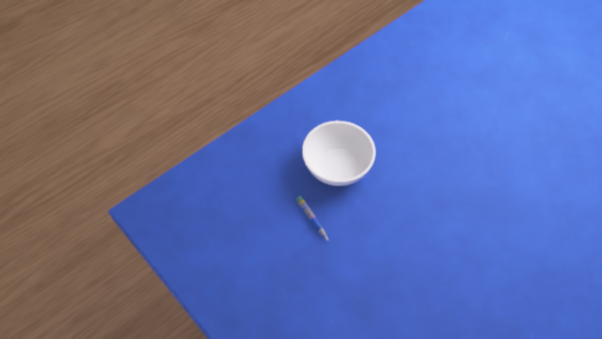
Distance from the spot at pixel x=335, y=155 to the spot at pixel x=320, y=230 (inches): 5
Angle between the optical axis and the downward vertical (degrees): 32
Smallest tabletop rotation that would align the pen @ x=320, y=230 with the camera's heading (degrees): 31
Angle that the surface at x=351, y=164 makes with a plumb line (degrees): 86
